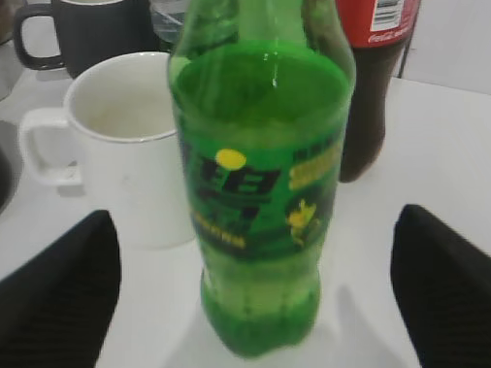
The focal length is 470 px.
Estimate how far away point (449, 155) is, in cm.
33.8
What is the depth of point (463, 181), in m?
0.32
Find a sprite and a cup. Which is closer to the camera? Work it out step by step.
Sprite: pixel (263, 64), depth ≈ 13.6 cm
Cup: pixel (99, 8), depth ≈ 35.7 cm
Depths: 13.6 < 35.7
Closer to the camera: sprite
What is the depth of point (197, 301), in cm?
24.9
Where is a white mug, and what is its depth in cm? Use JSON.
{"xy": [116, 111], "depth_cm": 30.4}
